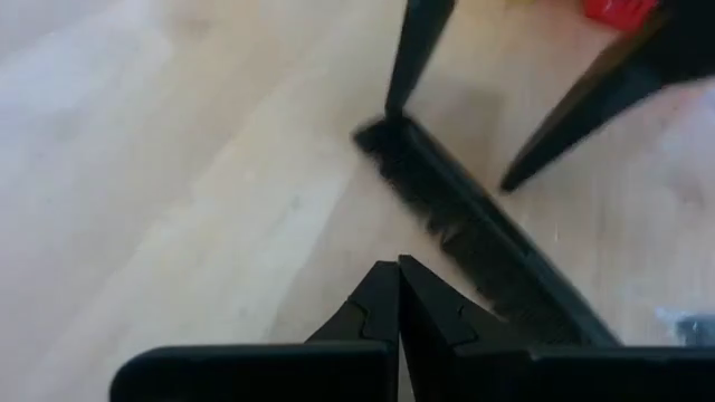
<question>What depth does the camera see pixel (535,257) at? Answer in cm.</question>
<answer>11.6 centimeters</answer>
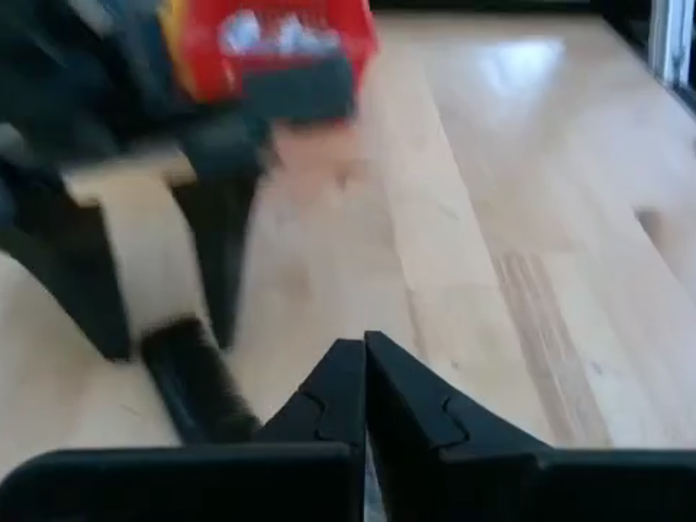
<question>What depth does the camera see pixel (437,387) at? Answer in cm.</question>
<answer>7.7 centimeters</answer>
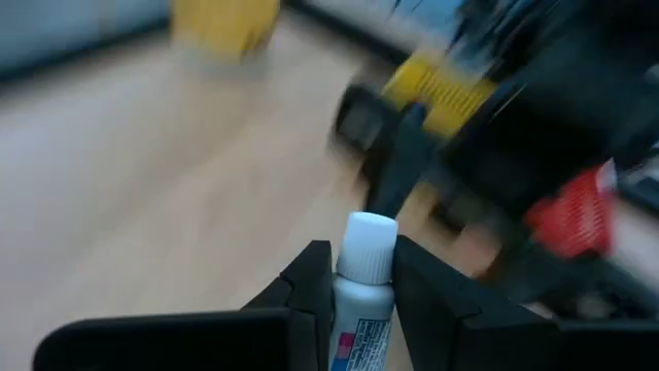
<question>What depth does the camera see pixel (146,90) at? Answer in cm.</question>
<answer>31.0 centimeters</answer>
